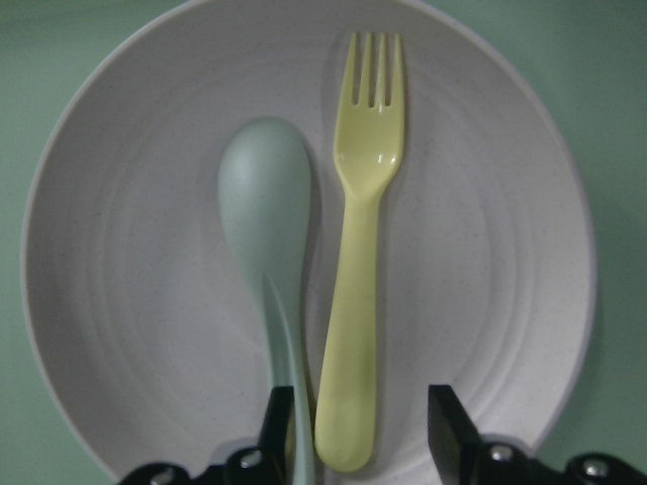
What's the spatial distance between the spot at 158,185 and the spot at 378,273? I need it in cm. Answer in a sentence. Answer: They're about 9.3 cm apart.
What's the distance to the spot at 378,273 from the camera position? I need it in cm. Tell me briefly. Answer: Roughly 18.0 cm from the viewpoint.
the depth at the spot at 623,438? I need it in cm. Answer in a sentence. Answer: It's about 17.3 cm away.
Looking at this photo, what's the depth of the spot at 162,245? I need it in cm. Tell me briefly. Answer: Maybe 18.7 cm.
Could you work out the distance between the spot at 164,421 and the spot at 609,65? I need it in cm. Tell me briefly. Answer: 21.6 cm
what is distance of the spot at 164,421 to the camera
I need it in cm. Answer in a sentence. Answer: It's roughly 18.5 cm from the lens.
